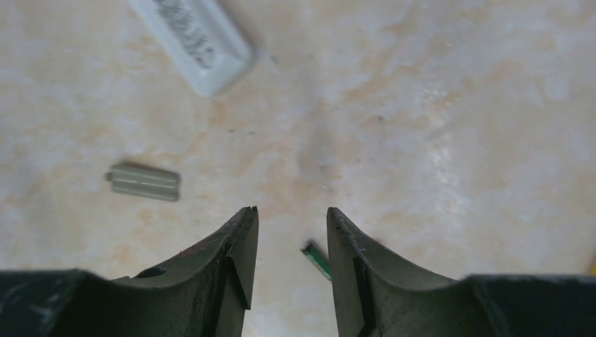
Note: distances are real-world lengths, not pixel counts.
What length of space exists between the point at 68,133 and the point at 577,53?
369mm

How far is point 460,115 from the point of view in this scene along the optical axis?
0.644 ft

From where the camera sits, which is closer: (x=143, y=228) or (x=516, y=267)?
(x=516, y=267)

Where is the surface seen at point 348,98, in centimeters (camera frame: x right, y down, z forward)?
(3.5, -4.9, 20.7)

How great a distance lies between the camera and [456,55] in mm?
189

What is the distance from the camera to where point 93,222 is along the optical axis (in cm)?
26.9

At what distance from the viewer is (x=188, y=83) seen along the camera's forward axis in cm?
22.5

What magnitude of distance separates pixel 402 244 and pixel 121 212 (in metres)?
0.233

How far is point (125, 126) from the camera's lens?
0.243 m

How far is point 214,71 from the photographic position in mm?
199

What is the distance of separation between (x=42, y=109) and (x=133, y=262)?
152mm

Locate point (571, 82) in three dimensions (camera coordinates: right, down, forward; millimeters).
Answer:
(165, -53, 181)

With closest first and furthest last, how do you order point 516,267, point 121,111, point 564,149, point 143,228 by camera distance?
1. point 564,149
2. point 516,267
3. point 121,111
4. point 143,228

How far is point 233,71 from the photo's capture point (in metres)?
0.200

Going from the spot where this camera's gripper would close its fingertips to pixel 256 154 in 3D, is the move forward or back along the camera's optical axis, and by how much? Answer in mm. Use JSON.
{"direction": "forward", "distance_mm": 79}

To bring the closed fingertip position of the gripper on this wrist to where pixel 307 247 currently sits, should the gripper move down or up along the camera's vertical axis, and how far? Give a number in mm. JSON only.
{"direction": "down", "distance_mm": 38}

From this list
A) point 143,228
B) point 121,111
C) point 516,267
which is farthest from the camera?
point 143,228

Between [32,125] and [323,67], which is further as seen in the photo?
[32,125]

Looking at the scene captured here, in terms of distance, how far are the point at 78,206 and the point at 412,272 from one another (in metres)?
0.298

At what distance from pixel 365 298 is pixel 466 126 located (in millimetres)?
171

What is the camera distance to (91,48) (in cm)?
23.4

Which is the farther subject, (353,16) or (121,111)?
(121,111)

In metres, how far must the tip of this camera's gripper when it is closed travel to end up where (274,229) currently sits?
0.094

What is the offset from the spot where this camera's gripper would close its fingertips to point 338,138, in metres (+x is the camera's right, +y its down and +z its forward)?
(0.032, -0.043, 0.065)

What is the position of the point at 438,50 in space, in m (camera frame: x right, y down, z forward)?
(0.088, -0.076, 0.191)

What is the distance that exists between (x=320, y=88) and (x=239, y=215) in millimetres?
119

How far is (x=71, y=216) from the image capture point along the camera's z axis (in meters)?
0.273
